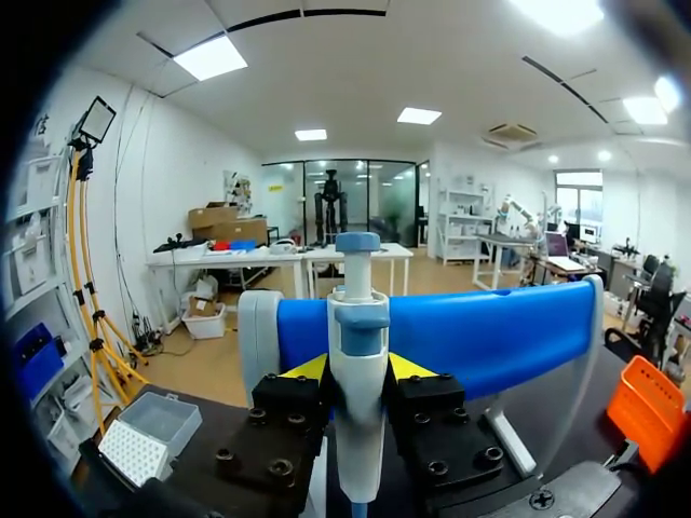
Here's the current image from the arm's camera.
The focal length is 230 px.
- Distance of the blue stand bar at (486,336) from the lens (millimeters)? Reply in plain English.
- The blue stand bar at (486,336) sits 115mm from the camera.
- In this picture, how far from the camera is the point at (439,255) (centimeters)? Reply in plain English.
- The distance between the lens and the point at (439,255) is 456.5cm.
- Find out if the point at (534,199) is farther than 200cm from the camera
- yes
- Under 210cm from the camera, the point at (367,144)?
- no
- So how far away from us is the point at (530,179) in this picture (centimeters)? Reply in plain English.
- The point at (530,179) has a depth from the camera of 402.5cm.
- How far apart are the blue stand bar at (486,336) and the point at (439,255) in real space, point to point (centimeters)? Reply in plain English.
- A string stretched from the blue stand bar at (486,336) to the point at (439,255) would measure 476.1cm.
